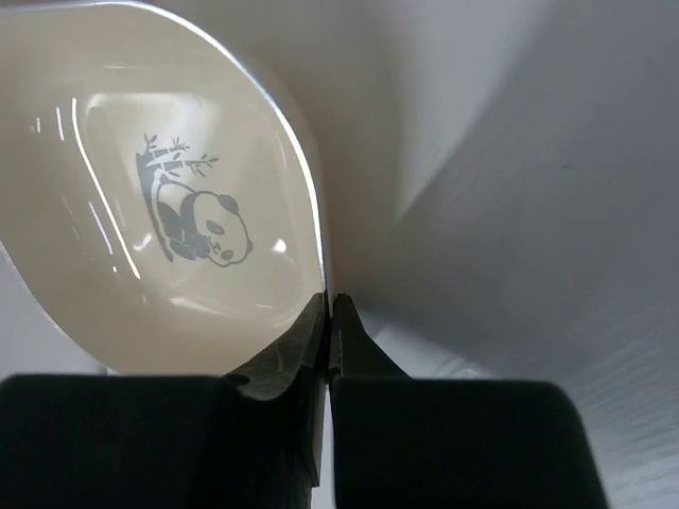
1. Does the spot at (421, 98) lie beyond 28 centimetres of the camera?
No
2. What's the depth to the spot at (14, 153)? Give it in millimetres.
169 millimetres
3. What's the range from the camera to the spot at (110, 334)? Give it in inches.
7.4 inches
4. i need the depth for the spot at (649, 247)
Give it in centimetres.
9.0 centimetres
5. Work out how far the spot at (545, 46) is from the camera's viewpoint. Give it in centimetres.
9.0 centimetres
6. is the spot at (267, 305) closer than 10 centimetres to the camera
No
